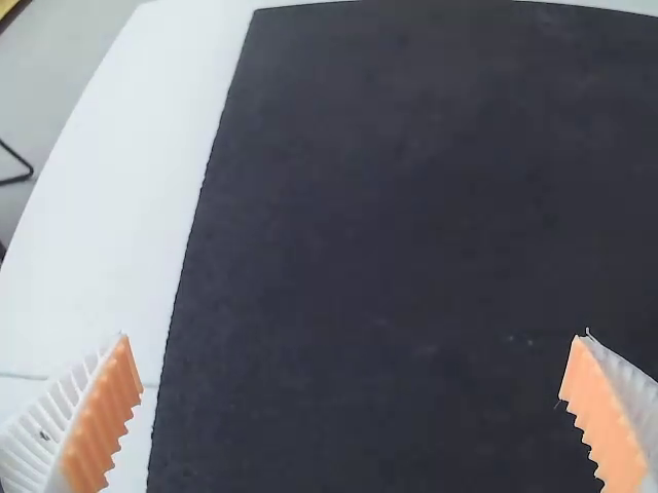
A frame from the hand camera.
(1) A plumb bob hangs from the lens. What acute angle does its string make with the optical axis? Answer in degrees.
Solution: 39
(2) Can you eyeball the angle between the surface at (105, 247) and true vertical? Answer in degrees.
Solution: 90
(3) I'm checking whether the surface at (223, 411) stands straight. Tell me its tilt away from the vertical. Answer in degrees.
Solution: 88
